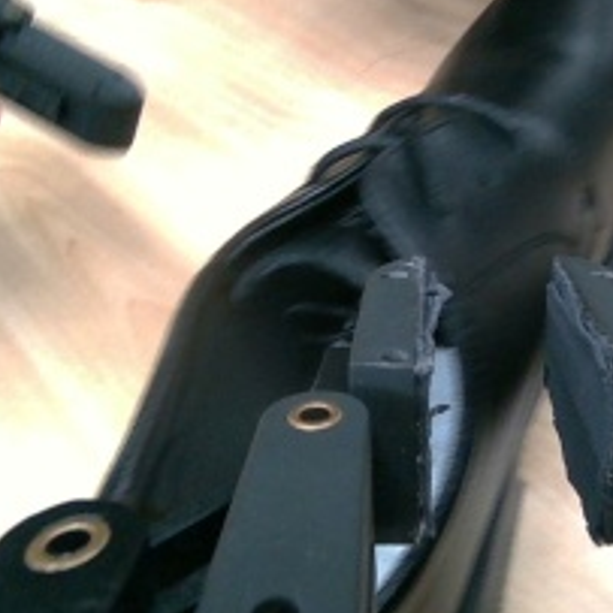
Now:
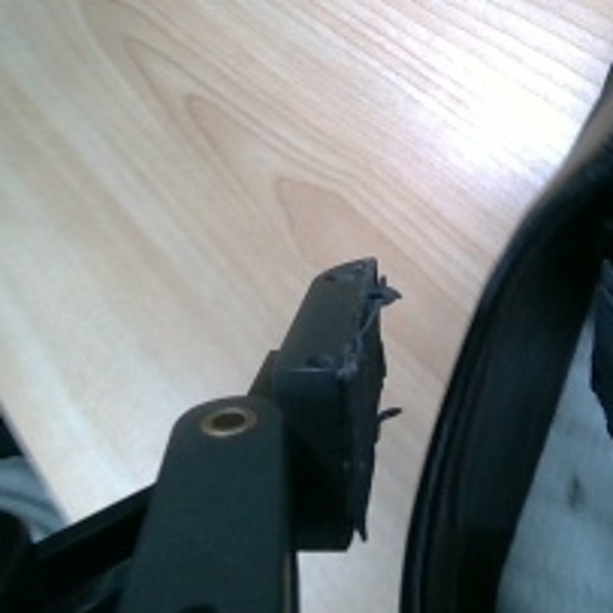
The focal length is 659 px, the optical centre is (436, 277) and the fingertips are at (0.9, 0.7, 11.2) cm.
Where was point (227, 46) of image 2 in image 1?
[104, 200]
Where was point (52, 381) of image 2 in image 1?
out of view
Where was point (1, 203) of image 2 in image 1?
out of view
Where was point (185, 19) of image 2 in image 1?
[73, 180]
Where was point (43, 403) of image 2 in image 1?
out of view
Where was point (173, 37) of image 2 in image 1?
[62, 195]
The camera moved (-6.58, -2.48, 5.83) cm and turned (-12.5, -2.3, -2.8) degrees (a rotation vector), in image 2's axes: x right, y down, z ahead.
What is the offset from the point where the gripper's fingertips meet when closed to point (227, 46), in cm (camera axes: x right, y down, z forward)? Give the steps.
In image 1: (104, 200)
Lens distortion: small
With the camera's turn undone = (104, 200) rotated by (12.5, 2.3, 2.8) degrees = (128, 35)
Parallax in x = 128 − 227 = -99 px
Pixels from centre = 128 − 436 = -308 px
Depth = (focal length × move right − pixels from centre × move ahead) ÷ parallax = (659 × (-6.58) − (-308) × 5.83) ÷ (-99) = (-4336.22 − (-1795.64)) ÷ (-99) = -2540.58 ÷ (-99) = 25.7 cm
Right of the camera = (x − centre x) × depth ÷ focal length = (227 − 436) × 25.7 ÷ 659 = -8.2 cm
Down from the camera = (y − centre y) × depth ÷ focal length = (46 − 277) × 25.7 ÷ 659 = -9.0 cm
Offset = (right, down, depth) − fingertips = (-8.2, -9.0, 25.7) − (0.9, 0.7, 11.2) = (-9.1, -9.7, 14.5) cm
Between the fingers? no
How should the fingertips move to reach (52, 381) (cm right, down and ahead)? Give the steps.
In image 1: out of view, so can't triangulate
Depth by eye ≈ 23.1 cm
Right of the camera = (x − centre x) × depth ÷ focal length = (52 − 436) × 23.1 ÷ 659 = -13.5 cm
Down from the camera = (y − centre y) × depth ÷ focal length = (381 − 277) × 23.1 ÷ 659 = 3.6 cm
Offset = (right, down, depth) − fingertips = (-13.5, 3.6, 23.1) − (0.9, 0.7, 11.2) = (-14.4, 2.9, 11.9) cm
Between the fingers? no
